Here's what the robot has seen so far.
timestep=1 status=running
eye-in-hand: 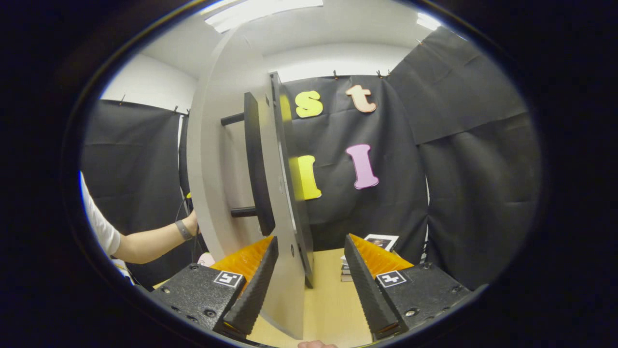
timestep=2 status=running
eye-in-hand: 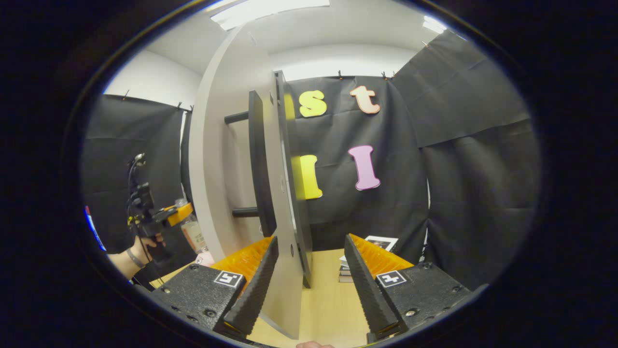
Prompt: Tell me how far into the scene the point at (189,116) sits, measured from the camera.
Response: Maybe 0.918 m.

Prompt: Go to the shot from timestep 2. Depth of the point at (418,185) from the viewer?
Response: The camera is 0.743 m from the point at (418,185).

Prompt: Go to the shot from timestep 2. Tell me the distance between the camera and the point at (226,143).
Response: Estimated at 0.116 m.

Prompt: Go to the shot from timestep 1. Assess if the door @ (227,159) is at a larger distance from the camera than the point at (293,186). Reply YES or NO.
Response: NO

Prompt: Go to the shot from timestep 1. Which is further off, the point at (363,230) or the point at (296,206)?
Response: The point at (363,230) is deeper.

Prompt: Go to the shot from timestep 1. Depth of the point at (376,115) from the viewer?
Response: 0.791 m.

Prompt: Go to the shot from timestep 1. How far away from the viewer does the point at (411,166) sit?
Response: About 0.757 m.

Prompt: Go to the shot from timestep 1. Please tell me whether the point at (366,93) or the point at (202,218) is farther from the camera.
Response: The more distant is the point at (366,93).

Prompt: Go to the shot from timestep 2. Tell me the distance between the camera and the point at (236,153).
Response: Close to 0.135 m.

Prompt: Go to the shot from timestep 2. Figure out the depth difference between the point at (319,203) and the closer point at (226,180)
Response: By about 0.697 m.

